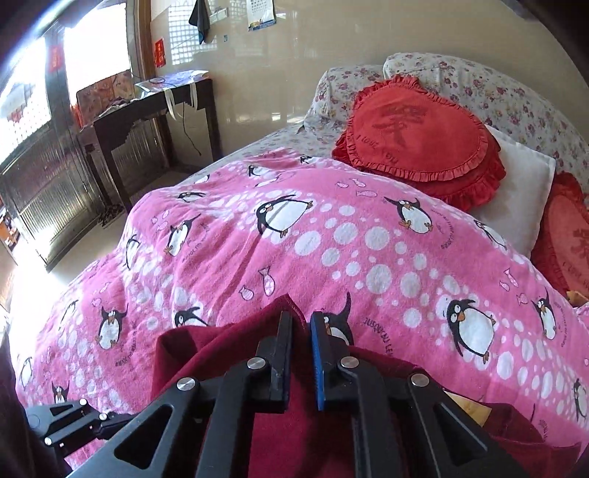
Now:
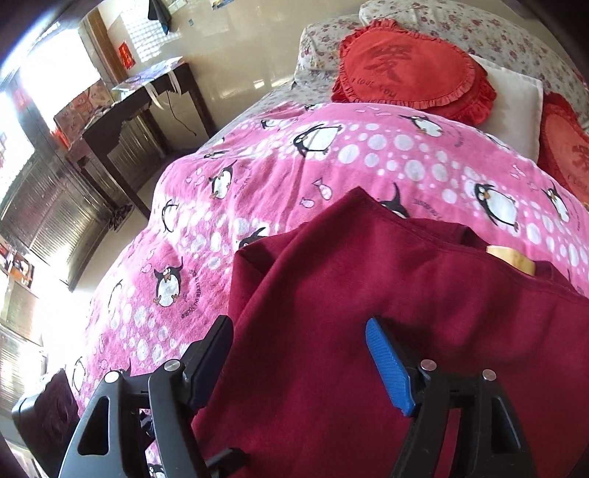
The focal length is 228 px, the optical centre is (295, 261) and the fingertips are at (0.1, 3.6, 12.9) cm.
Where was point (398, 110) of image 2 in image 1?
[386, 190]
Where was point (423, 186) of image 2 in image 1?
[382, 302]
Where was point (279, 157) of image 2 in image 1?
[237, 226]
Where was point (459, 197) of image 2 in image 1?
[425, 319]
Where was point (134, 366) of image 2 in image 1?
[71, 389]
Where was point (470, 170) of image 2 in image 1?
[451, 280]
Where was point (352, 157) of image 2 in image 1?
[310, 249]
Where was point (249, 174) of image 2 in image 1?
[203, 237]
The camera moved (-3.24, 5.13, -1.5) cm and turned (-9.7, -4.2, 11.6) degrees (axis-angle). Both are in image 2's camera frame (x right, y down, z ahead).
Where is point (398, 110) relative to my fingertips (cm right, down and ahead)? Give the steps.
Same point in image 1: (386, 190)
Lens distortion: too large to triangulate
Estimated depth: about 20.1 cm
Right of the camera: about 11.8 cm
Down from the camera: about -17.4 cm
Offset = (right, down, depth) - fingertips = (11.8, -17.4, 20.1) - (0.1, 3.6, 12.9) = (11.7, -21.0, 7.2) cm
Would closing now pinch that exact spot? no
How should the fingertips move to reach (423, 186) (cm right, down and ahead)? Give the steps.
Same point in image 1: (382, 302)
Lens distortion: too large to triangulate
Estimated depth: about 15.8 cm
Right of the camera: about 10.4 cm
Down from the camera: about -6.1 cm
Offset = (right, down, depth) - fingertips = (10.4, -6.1, 15.8) - (0.1, 3.6, 12.9) = (10.3, -9.7, 2.9) cm
Would closing now pinch that exact spot? no
